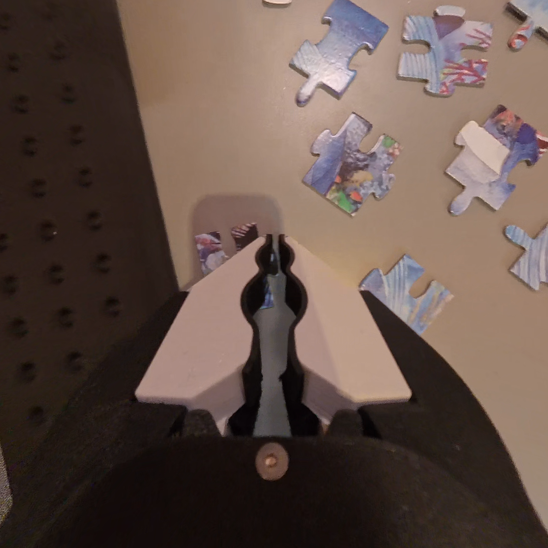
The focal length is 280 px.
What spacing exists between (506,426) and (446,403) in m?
0.131

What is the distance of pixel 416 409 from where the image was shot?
63 mm

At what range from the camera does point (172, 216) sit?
157 mm

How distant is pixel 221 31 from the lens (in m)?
0.154

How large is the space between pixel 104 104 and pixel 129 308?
103 mm

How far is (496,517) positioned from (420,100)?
0.573 ft

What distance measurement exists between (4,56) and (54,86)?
0.030m

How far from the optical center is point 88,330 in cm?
13.9

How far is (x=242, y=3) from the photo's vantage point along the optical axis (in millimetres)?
154

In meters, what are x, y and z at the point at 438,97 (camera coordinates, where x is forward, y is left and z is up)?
(0.150, -0.088, 0.096)

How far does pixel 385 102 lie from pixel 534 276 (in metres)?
0.122

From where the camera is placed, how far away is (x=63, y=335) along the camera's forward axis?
13.9 cm

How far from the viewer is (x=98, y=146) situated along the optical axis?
13.9 centimetres

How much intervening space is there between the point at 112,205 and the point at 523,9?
9.25 inches

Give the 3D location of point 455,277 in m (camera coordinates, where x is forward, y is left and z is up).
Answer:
(0.152, -0.096, -0.001)

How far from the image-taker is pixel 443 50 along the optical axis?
147 millimetres

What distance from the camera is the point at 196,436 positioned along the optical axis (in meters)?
0.057

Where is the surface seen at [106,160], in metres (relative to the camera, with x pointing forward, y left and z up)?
(0.139, 0.083, 0.057)
